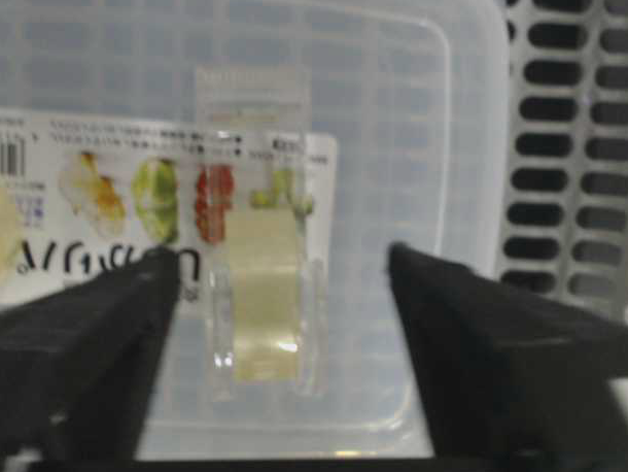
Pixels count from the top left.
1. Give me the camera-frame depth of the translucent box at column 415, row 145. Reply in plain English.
The translucent box at column 415, row 145 sits about 190 millimeters away.
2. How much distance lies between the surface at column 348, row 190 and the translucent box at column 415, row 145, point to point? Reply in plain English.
Straight line: 23 millimeters.
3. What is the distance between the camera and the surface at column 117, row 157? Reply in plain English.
The camera is 182 millimeters from the surface at column 117, row 157.
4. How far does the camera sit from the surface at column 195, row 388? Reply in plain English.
The depth is 200 millimeters.
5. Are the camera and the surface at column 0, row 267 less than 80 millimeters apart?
nope
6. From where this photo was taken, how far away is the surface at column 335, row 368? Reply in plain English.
203 millimeters or so.
